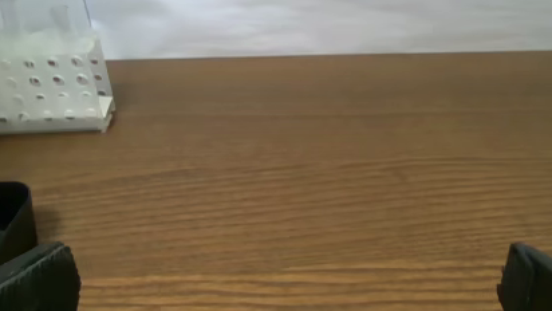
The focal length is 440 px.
Okay, point (x=271, y=125) versus point (x=326, y=38): which one's closer to the camera?
Answer:
point (x=271, y=125)
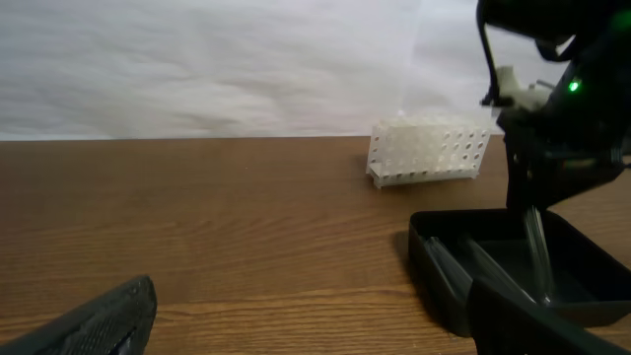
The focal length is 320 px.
Okay, point (x=278, y=30) versus point (x=253, y=197): which one's closer to the camera?
Answer:
point (x=253, y=197)
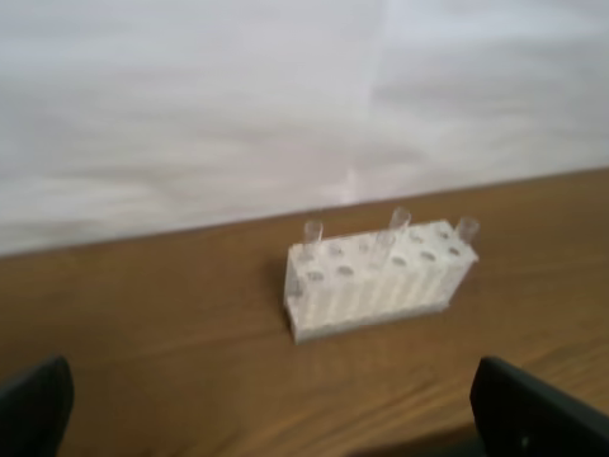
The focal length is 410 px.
Okay, point (x=367, y=149) versus point (x=34, y=160): which one's closer to the camera?
Answer:
point (x=34, y=160)
